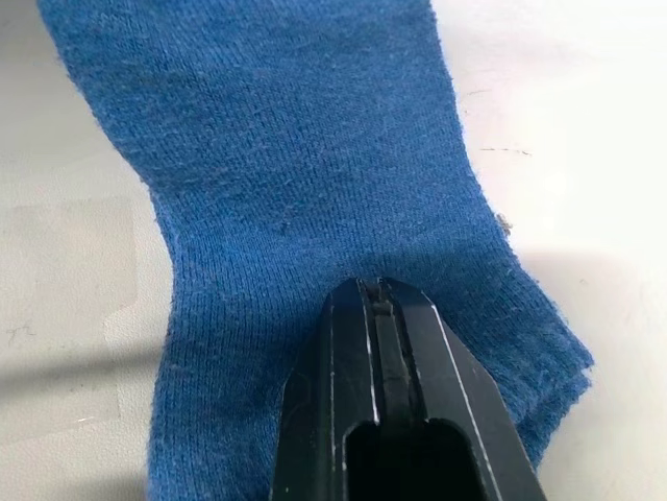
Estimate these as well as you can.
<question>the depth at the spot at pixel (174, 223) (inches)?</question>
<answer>3.5 in</answer>
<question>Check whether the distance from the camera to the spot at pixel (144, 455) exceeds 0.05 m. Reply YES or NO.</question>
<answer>YES</answer>
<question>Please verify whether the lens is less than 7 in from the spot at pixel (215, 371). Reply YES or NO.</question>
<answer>YES</answer>
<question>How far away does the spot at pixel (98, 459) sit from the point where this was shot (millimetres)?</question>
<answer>79 mm</answer>
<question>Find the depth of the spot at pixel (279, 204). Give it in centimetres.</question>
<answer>9.3 cm</answer>
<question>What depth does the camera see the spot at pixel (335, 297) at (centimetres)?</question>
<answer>8.4 cm</answer>
